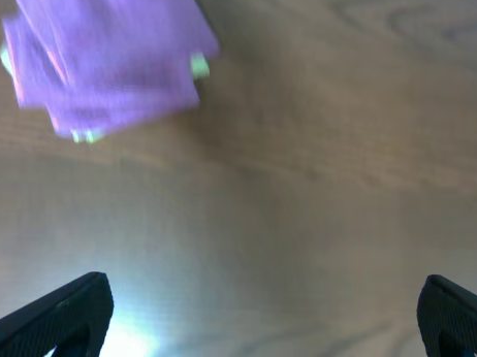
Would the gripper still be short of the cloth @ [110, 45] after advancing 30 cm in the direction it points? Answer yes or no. no
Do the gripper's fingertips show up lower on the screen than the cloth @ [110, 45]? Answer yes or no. Yes.
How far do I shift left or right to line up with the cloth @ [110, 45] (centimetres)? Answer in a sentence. The sideways correction needed to align the end effector with the cloth @ [110, 45] is 13.2 cm left.
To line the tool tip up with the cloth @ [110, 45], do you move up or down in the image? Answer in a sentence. For the jaws to point directly at the cloth @ [110, 45], the camera frame direction is up.
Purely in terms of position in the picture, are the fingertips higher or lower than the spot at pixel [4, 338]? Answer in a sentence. In the picture, the fingertips appear higher than the spot at pixel [4, 338].
